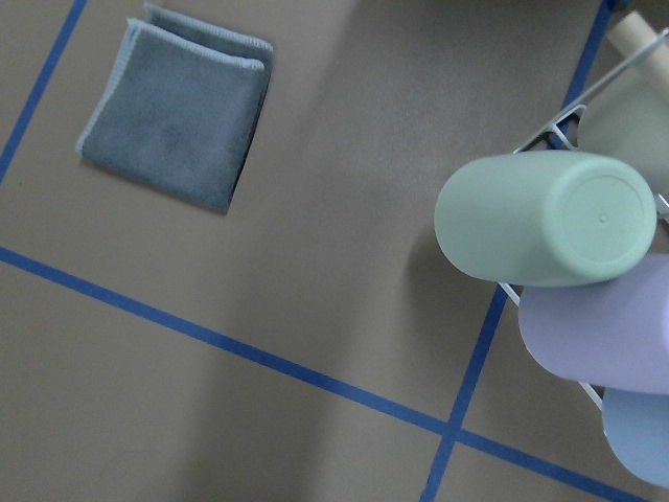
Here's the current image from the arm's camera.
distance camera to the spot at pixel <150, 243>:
37.3 cm
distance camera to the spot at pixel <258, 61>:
37.6 cm
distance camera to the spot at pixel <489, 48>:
37.6 cm
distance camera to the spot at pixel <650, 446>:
25.5 cm
